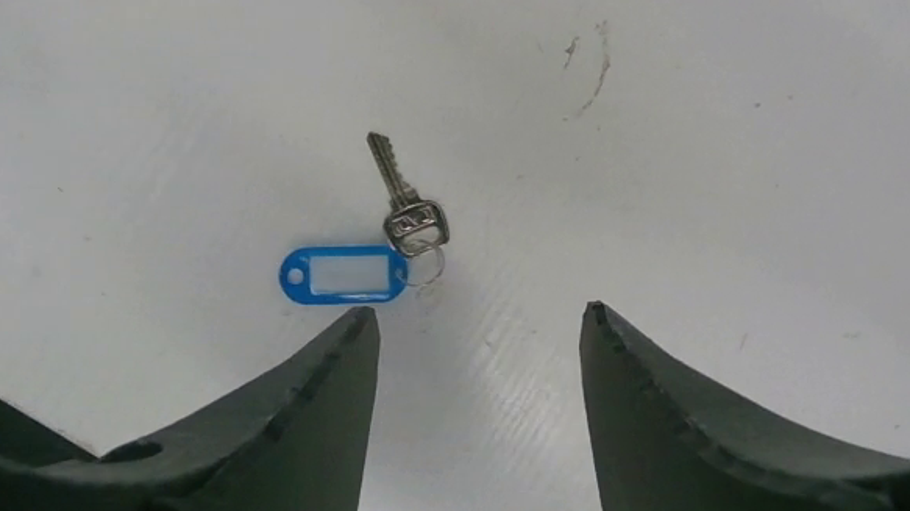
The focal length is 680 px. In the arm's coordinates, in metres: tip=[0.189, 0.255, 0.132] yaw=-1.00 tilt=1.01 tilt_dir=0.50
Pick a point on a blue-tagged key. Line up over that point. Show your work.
Blue-tagged key: pixel (347, 275)
Where the gripper would land: (448, 319)
Error right in the picture: about -0.039 m
Error up in the picture: about 0.017 m
Picture right, in the arm's axes = (cos(yaw), sin(yaw)) = (cos(-1.00), sin(-1.00)) = (0.540, -0.841)
Picture up, in the arm's axes = (-sin(yaw), cos(yaw)) = (0.841, 0.540)
Move = error right * picture right + error up * picture up = -0.039 * (0.540, -0.841) + 0.017 * (0.841, 0.540) = (-0.007, 0.042) m
New position = tip + move = (0.189, 0.255) + (-0.007, 0.042) = (0.182, 0.297) m
Distance to move = sqrt((-0.007)^2 + 0.042^2) = 0.043 m
Already lined up (within 0.02 m)? 0.043 >= 0.02, so no
